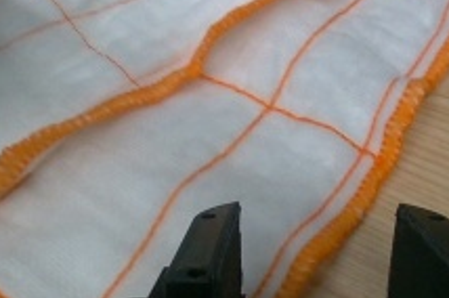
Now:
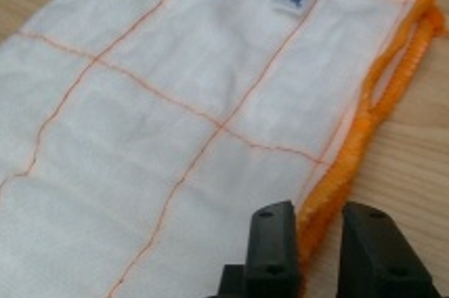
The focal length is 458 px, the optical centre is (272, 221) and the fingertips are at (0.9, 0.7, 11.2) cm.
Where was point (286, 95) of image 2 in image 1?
[330, 75]
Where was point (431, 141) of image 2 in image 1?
out of view
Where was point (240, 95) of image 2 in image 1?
[282, 74]
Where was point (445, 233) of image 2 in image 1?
out of view
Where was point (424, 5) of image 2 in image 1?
out of view
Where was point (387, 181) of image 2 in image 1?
[437, 151]
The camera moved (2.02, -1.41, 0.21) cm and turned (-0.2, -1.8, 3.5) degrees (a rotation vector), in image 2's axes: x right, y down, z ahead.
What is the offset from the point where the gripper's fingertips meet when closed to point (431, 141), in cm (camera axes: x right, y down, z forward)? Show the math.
Same point in image 1: out of view, so can't triangulate
Depth ≈ 15.0 cm
Right of the camera = (x − centre x) × depth ÷ focal length = (431 − 272) × 15.0 ÷ 458 = 5.2 cm
Down from the camera = (y − centre y) × depth ÷ focal length = (141 − 221) × 15.0 ÷ 458 = -2.6 cm
Offset = (right, down, depth) − fingertips = (5.2, -2.6, 15.0) − (0.9, 0.7, 11.2) = (4.3, -3.3, 3.8) cm
Between the fingers? no
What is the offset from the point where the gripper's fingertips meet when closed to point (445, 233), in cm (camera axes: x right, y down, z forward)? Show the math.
Same point in image 1: out of view, so can't triangulate
Depth ≈ 13.3 cm
Right of the camera = (x − centre x) × depth ÷ focal length = (445 − 272) × 13.3 ÷ 458 = 5.0 cm
Down from the camera = (y − centre y) × depth ÷ focal length = (233 − 221) × 13.3 ÷ 458 = 0.3 cm
Offset = (right, down, depth) − fingertips = (5.0, 0.3, 13.3) − (0.9, 0.7, 11.2) = (4.1, -0.4, 2.1) cm
Between the fingers? no
